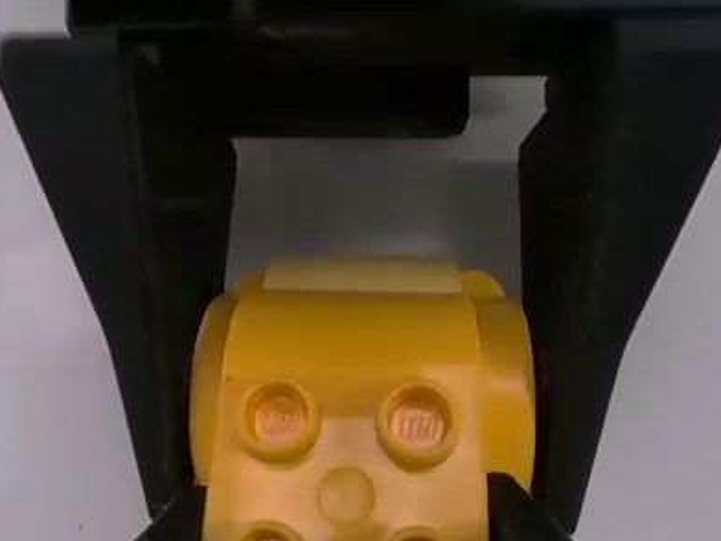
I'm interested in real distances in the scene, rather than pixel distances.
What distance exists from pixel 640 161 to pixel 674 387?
0.068 m

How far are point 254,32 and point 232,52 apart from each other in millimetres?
10

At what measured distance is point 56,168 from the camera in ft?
0.326

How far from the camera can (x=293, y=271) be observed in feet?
0.353

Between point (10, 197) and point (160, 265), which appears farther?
point (10, 197)

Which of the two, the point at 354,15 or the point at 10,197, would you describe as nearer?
the point at 354,15

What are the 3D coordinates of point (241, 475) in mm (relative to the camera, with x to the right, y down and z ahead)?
(-14, 24, 84)

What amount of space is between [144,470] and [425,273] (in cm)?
5.6

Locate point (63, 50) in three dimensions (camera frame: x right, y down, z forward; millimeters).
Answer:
(-40, -30, 95)

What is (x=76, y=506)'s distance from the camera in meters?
0.140

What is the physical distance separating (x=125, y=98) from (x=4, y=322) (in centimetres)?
8.5

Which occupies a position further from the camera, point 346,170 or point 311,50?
point 346,170

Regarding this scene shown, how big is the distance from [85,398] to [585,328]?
0.103 meters

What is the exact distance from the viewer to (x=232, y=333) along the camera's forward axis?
0.307ft

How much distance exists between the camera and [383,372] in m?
0.089

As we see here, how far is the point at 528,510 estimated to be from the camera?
0.082 meters

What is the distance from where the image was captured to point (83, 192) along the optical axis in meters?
0.101

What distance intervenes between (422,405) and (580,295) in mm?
31

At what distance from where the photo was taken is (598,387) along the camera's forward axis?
0.349 ft

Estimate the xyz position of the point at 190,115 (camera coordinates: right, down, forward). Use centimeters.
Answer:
(-2.9, -2.7, 12.2)

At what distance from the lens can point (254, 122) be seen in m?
0.139
